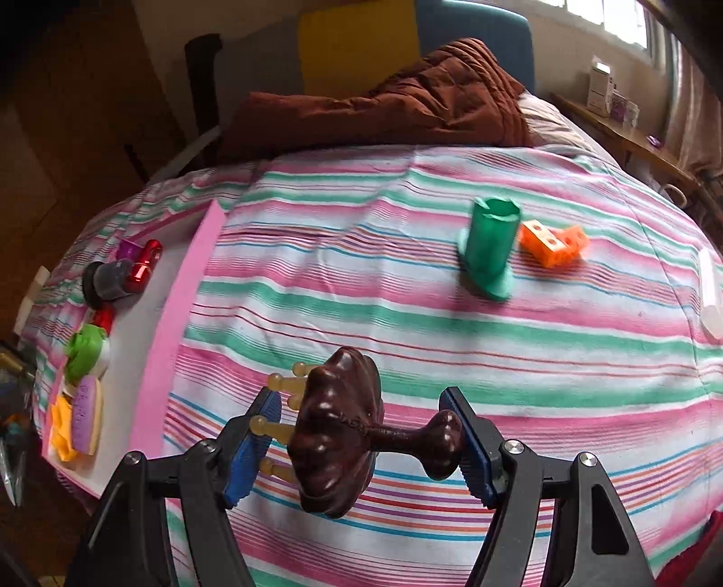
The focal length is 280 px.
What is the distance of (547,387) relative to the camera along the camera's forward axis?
0.138 m

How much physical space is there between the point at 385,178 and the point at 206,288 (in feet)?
0.706

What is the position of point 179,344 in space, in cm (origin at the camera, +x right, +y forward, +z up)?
(-13.8, 18.0, -2.2)

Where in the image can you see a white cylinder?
(709, 293)

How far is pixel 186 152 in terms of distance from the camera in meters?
0.679

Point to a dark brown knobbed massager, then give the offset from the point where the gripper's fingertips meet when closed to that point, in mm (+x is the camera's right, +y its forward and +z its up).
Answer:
[339,429], offset (-8, -46, 0)

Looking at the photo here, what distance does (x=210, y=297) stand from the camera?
20.8 cm

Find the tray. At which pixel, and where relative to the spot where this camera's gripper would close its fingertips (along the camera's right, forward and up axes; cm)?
(176, 316), offset (-14.1, 5.1, 3.6)

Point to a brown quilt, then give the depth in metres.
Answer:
[406, 108], 0.294 metres

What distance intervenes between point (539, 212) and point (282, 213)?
26.6 centimetres

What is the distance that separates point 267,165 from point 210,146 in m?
0.742

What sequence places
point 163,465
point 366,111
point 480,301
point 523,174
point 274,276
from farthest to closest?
point 366,111 > point 523,174 > point 274,276 > point 480,301 > point 163,465

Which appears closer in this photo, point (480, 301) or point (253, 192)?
point (480, 301)

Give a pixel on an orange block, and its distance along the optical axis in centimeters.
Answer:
(553,244), 17.7 centimeters

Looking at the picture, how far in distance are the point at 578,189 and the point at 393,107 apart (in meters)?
0.264

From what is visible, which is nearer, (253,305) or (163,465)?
(163,465)

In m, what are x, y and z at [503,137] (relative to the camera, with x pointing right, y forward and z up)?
(0.211, 0.306, 0.263)

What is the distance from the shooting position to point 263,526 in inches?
4.32

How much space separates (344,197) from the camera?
267mm

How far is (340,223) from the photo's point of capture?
242 millimetres

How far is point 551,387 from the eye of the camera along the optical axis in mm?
137

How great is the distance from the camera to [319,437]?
0.080 m
